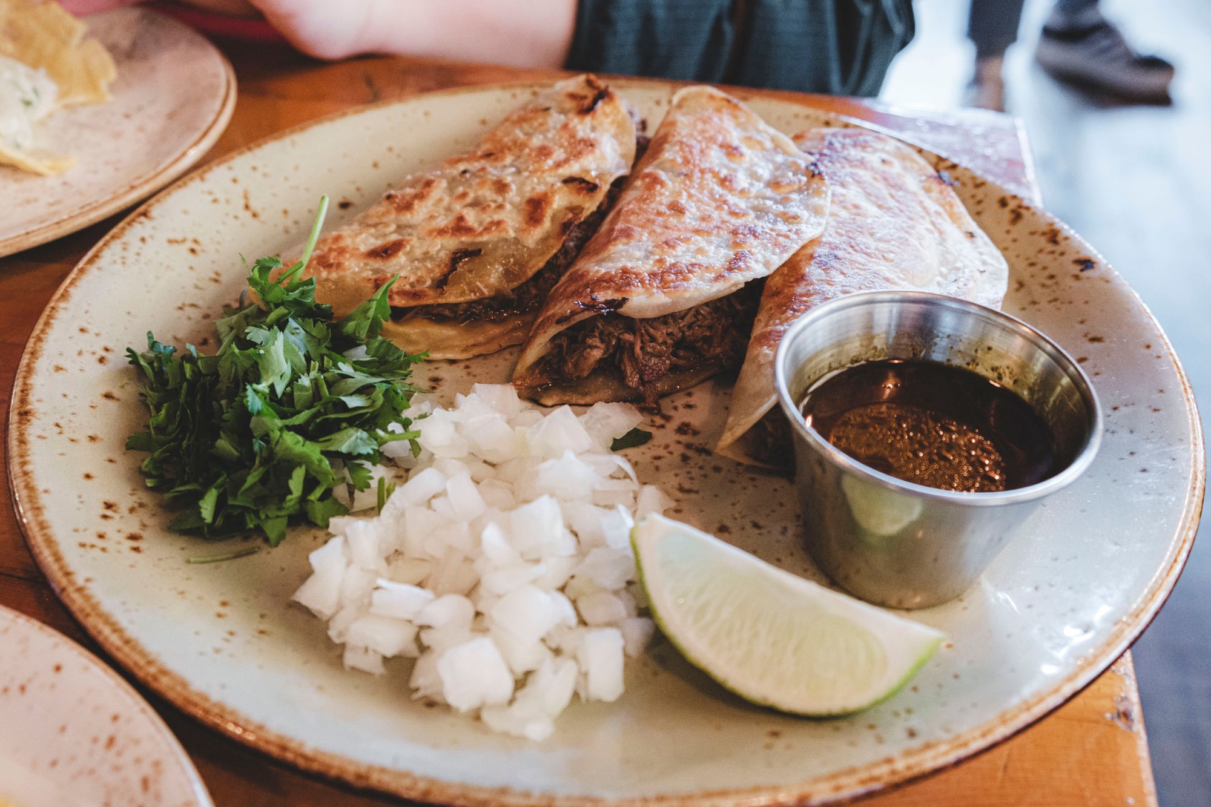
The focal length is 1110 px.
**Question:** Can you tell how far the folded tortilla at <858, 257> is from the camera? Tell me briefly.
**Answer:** Depth: 27.5 centimetres.

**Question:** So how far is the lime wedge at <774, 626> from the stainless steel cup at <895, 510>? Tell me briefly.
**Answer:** About 3.3 centimetres, straight-line.

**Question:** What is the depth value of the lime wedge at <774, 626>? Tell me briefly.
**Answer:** The depth is 19.6 centimetres.

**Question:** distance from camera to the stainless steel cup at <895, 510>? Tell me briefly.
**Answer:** 20.7 centimetres from the camera.

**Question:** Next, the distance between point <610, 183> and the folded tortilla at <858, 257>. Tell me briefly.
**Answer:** Around 7.5 centimetres.

